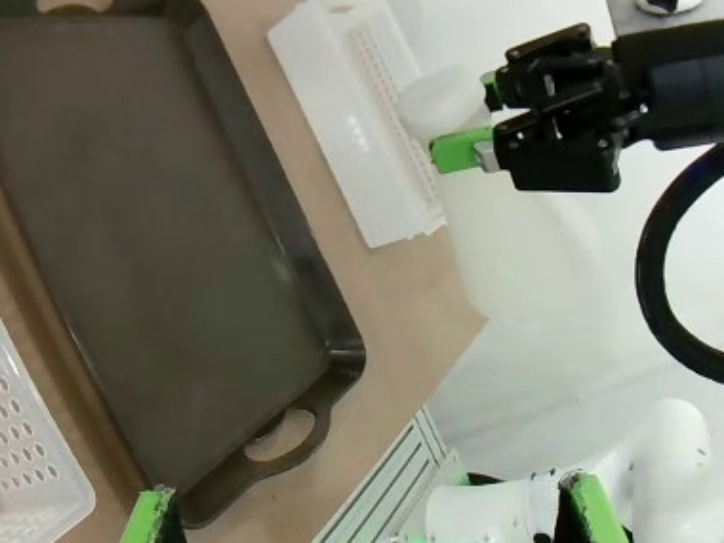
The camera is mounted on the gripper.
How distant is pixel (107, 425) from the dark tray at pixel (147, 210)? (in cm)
About 16.8 centimeters, straight-line.
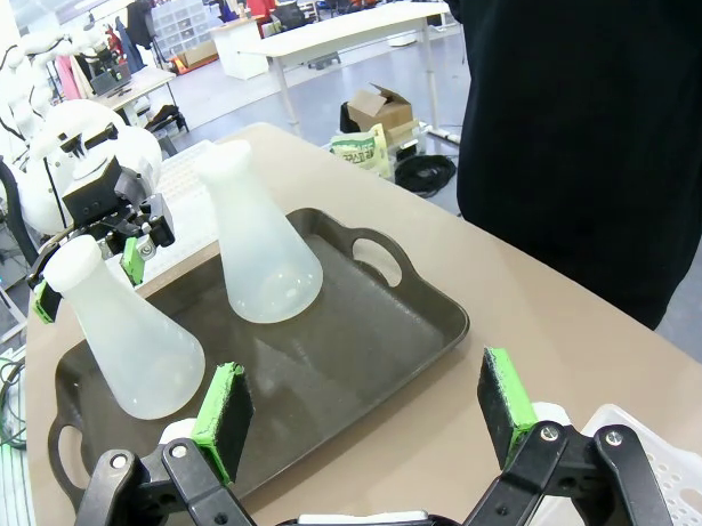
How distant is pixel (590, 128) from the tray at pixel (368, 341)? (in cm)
About 29.6 centimeters, straight-line.
